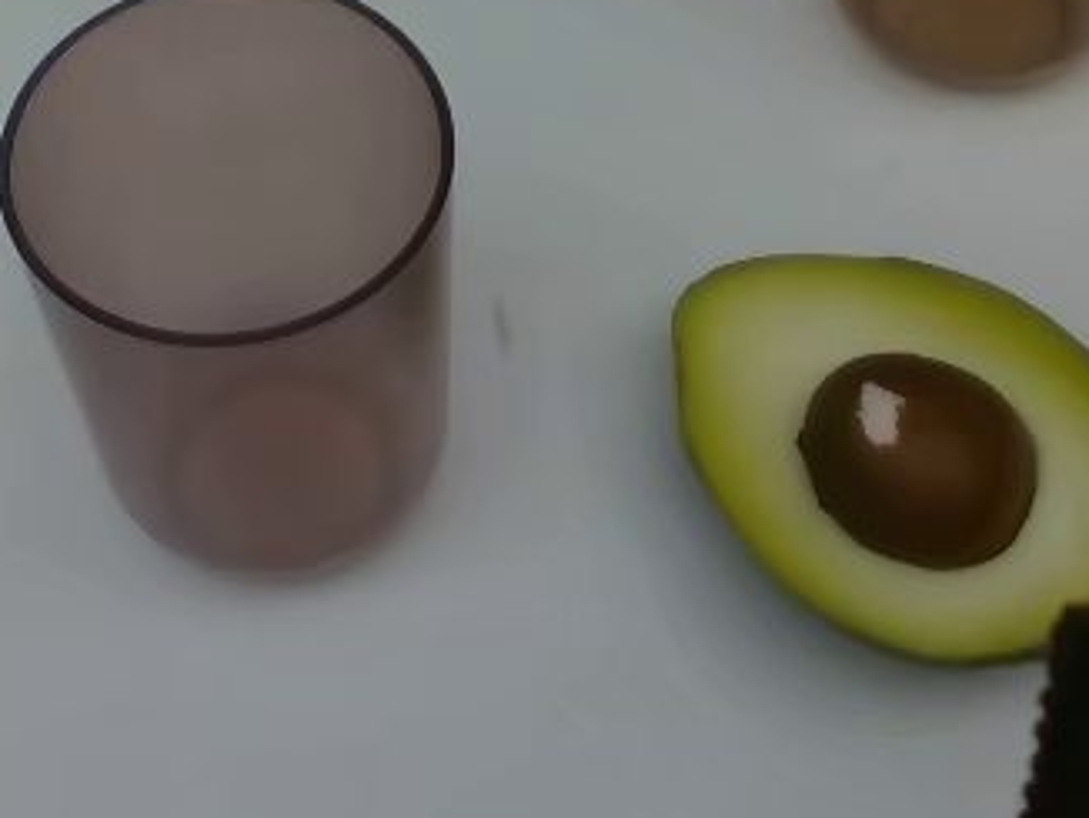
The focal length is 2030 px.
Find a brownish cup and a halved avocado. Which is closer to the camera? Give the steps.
Brownish cup: at (225, 272), depth ≈ 39.6 cm
Halved avocado: at (916, 449), depth ≈ 34.1 cm
Depths: 34.1 < 39.6
Closer to the camera: halved avocado
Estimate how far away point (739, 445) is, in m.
0.361
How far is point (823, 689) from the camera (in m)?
0.365
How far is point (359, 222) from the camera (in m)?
0.375
